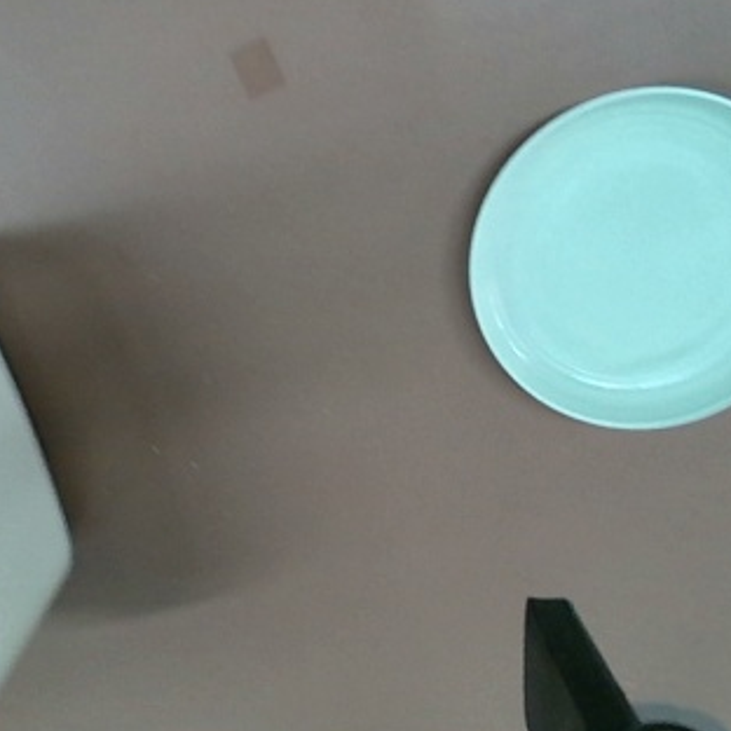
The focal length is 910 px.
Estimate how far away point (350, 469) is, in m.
0.584
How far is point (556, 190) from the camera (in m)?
0.518
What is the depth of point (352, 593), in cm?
60.8
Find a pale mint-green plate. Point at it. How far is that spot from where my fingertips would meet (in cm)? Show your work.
Where the fingertips would meet: at (262, 623), depth ≈ 16.4 cm
Pale mint-green plate: at (652, 256), depth ≈ 52.6 cm
Forward = object depth - fingertip depth = 52.6 - 16.4 = 36.2 cm
Right of the fingertips ≈ 20.4 cm
Down from the fingertips ≈ -7.6 cm
Total distance = √(forward² + right² + down²) = √(36.2² + 20.4² + (-7.6)²) = 42.2 cm
